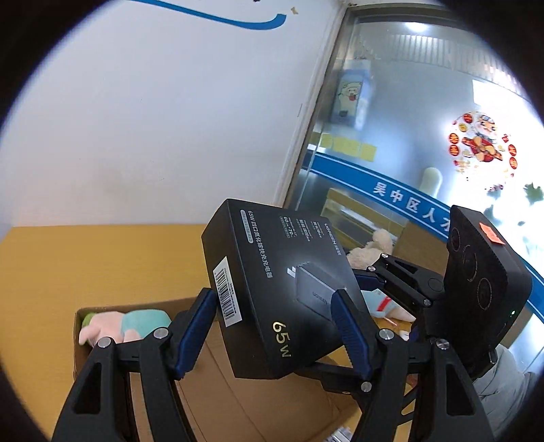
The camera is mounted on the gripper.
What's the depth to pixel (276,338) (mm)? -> roughly 96 millimeters
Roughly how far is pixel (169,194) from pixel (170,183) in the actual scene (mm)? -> roughly 43 millimeters
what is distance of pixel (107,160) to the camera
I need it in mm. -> roughly 529 millimeters
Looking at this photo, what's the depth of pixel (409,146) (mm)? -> roughly 645 millimeters
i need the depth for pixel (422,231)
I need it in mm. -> roughly 628 millimeters
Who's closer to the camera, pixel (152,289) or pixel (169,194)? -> pixel (152,289)
